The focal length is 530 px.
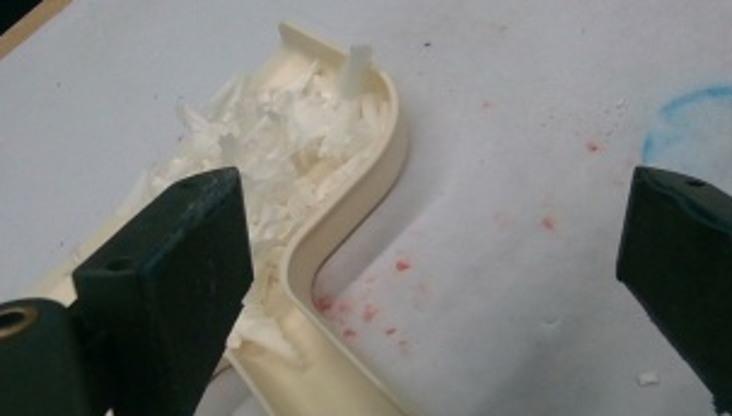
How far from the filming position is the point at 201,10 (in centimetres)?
30.0

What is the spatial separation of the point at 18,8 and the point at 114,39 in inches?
61.89

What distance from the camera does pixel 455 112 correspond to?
188 millimetres

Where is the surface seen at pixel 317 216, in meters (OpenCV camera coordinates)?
(-0.014, 0.003, 0.162)

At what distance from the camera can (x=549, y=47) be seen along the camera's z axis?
18.7cm

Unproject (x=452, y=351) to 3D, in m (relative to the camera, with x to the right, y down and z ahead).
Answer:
(0.024, 0.040, 0.142)

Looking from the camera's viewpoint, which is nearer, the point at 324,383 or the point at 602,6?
the point at 324,383

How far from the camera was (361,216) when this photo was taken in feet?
0.57

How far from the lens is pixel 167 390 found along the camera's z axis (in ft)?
0.25

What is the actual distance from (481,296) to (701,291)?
73mm

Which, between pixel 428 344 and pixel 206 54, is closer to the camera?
pixel 428 344

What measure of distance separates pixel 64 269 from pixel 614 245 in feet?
0.70

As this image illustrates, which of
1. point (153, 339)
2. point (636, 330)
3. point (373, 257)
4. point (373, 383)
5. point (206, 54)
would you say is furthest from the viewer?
point (206, 54)

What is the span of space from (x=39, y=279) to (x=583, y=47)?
0.778 ft

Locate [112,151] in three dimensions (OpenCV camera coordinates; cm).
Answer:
(-12.0, -2.7, 26.2)

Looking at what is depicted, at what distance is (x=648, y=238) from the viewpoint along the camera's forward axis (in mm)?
91

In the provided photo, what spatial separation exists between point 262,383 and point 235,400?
16mm

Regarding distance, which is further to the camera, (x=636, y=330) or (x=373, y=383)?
(x=373, y=383)

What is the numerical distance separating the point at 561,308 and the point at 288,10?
0.20 metres

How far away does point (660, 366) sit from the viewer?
0.12 m

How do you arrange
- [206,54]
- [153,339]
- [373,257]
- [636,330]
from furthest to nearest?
[206,54] → [373,257] → [636,330] → [153,339]

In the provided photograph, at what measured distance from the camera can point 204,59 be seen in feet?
0.90

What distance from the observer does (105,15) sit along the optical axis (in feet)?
1.13
